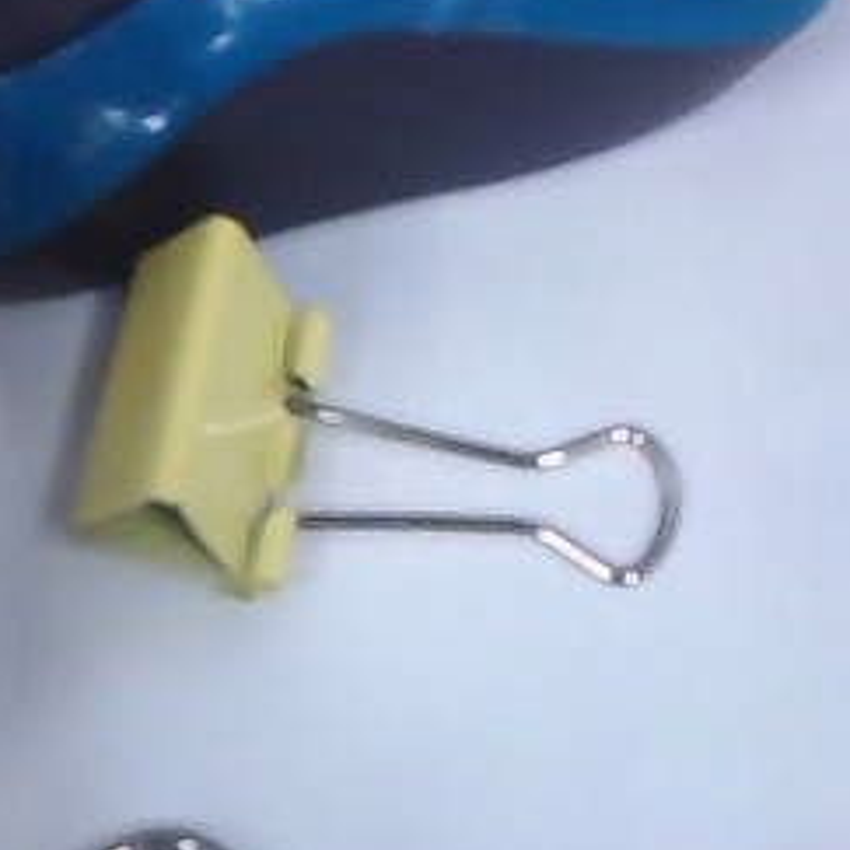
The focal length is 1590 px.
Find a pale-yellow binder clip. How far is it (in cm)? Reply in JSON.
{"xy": [208, 414], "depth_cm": 12.4}
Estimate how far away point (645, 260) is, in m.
0.147
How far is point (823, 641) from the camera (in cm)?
13.0
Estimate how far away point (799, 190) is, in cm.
15.0
